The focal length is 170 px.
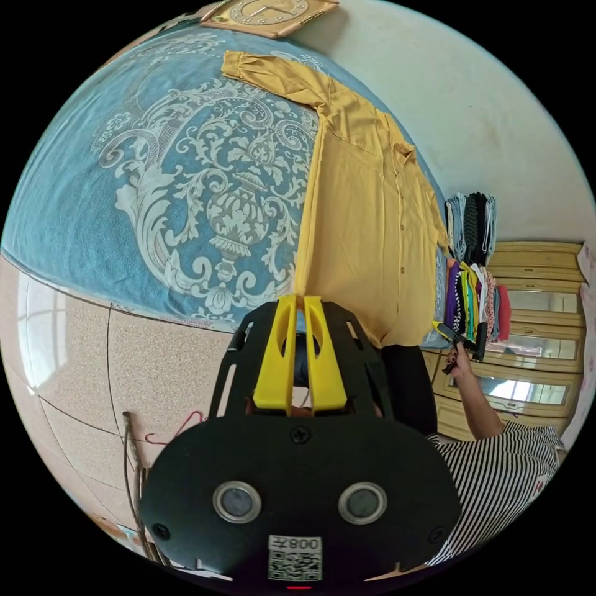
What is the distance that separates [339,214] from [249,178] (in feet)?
0.530

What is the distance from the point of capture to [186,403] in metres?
0.628

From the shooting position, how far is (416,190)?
494 mm

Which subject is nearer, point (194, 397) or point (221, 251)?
point (221, 251)

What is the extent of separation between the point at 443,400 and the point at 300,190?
206.1 centimetres

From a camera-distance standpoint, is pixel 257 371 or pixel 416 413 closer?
pixel 257 371

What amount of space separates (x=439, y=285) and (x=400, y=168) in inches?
21.11

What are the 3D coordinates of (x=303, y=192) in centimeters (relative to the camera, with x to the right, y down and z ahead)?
(0.6, -16.7, 23.3)

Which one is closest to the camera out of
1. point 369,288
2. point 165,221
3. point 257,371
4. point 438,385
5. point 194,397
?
point 257,371

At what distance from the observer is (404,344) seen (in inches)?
17.60

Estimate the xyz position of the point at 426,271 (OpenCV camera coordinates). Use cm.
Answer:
(44.1, -11.0, 50.6)

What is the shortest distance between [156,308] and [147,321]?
58.6 cm

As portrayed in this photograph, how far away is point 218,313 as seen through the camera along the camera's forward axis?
199mm

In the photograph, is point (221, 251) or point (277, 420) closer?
point (277, 420)

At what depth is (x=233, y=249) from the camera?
0.598 feet

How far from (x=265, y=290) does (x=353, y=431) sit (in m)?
0.178

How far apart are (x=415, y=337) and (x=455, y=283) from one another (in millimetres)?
573

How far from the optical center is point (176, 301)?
16.7 cm

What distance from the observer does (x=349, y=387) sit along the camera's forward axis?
66 mm

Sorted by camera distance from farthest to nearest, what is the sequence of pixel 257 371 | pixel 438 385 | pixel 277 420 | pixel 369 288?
pixel 438 385 > pixel 369 288 > pixel 257 371 > pixel 277 420

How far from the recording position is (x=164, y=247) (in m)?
0.141

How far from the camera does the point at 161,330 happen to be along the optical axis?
1.887ft

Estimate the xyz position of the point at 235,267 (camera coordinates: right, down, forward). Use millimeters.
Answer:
(-71, -40, 185)
